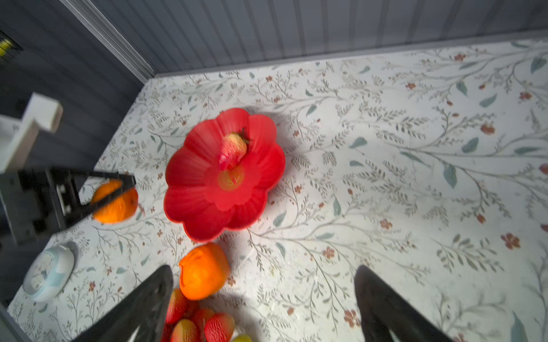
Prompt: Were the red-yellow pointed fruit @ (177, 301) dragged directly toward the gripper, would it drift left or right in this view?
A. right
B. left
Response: A

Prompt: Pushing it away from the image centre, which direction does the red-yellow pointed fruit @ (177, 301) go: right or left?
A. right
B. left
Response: B

